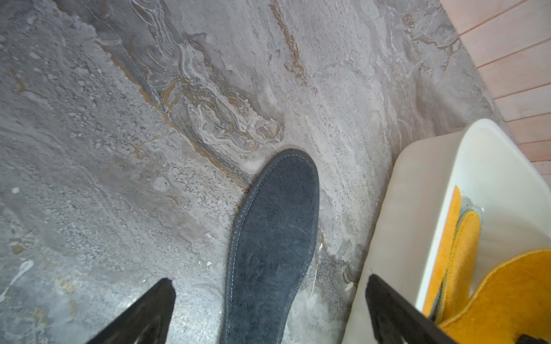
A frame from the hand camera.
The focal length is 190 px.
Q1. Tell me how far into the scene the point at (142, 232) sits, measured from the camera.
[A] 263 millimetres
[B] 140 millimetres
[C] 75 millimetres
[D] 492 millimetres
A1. B

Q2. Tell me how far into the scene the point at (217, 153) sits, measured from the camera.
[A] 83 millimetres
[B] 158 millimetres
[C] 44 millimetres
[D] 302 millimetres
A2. B

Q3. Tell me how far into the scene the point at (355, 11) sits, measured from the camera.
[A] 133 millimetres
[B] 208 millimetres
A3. B

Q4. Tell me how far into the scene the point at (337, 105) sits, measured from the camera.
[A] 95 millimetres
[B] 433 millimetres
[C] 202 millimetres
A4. C

